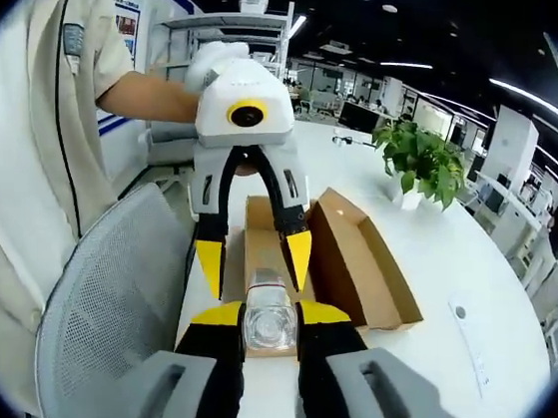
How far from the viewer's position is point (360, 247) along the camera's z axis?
41.6 centimetres

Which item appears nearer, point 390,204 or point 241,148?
point 241,148

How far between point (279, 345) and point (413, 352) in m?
0.35

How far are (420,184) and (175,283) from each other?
26.96 inches

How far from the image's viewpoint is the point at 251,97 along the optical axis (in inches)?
4.83

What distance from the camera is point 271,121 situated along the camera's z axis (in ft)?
0.48

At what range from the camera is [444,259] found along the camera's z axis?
0.46 metres

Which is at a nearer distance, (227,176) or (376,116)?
(227,176)

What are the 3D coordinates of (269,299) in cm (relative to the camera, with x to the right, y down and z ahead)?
(-0.5, 5.0, 10.9)

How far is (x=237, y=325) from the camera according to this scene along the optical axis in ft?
0.27

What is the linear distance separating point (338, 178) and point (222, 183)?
2.241ft

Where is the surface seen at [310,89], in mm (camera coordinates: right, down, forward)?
(951, -3461, 5334)

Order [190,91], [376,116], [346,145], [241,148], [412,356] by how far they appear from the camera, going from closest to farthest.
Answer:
1. [190,91]
2. [241,148]
3. [412,356]
4. [346,145]
5. [376,116]

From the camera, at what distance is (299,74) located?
5.40m

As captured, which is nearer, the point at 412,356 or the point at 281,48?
the point at 412,356

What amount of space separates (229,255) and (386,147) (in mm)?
584

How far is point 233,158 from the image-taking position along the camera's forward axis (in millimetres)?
175

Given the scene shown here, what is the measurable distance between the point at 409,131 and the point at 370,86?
21.044 ft

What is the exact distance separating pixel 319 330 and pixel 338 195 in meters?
0.41

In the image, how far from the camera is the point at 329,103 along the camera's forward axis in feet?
17.03

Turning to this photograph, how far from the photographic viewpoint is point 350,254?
1.149ft

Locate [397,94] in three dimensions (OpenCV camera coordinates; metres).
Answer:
(3.650, -3.486, 4.958)

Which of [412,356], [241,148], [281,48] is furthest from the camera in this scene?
[281,48]
